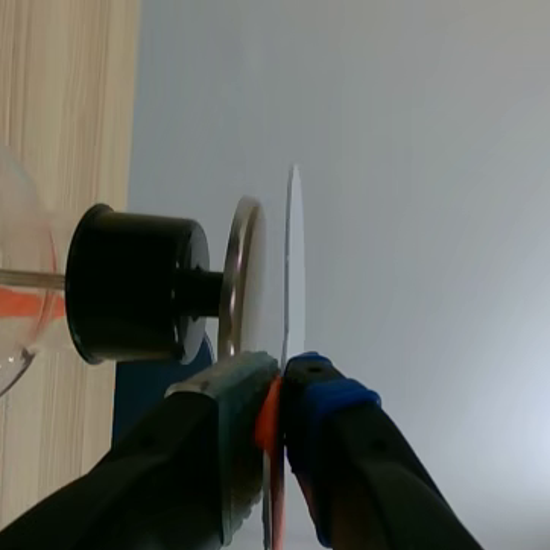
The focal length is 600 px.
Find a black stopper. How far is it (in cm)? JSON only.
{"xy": [140, 284], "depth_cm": 13.2}
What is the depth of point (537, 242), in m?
1.221
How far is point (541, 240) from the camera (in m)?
1.217
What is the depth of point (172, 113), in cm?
100.0
